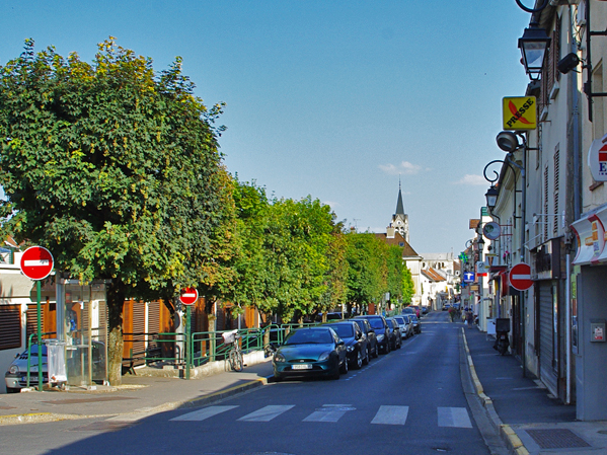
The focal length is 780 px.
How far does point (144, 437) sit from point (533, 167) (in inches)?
556

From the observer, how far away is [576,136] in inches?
502

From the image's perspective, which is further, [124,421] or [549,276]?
[549,276]

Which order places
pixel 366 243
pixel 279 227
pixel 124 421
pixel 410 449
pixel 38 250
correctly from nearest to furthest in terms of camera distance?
1. pixel 410 449
2. pixel 124 421
3. pixel 38 250
4. pixel 279 227
5. pixel 366 243

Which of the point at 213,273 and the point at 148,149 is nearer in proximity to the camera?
the point at 148,149

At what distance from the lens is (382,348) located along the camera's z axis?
35069 mm

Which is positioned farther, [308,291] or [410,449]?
[308,291]

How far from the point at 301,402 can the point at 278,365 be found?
5.58 m

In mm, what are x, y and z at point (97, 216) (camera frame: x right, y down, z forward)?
(-4348, -236, 16581)

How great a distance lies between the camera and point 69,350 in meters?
16.4

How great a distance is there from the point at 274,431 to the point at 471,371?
1366cm

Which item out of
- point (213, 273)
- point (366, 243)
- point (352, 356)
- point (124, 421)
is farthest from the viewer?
point (366, 243)

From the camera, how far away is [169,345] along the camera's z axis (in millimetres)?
25710

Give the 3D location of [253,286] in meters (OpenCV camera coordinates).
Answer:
(-1.84, 2.18, 28.89)

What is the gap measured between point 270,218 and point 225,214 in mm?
10130

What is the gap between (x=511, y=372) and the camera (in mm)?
22623

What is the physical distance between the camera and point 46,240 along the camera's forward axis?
53.4 ft

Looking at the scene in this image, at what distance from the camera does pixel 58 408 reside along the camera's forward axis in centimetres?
1311

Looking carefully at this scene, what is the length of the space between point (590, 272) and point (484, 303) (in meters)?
53.1

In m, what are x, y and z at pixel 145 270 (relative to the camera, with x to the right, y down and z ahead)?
(-3.34, 0.90, 16.53)

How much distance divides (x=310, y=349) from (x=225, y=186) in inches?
196

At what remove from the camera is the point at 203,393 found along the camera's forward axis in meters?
16.7

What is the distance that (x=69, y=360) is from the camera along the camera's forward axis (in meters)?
16.4
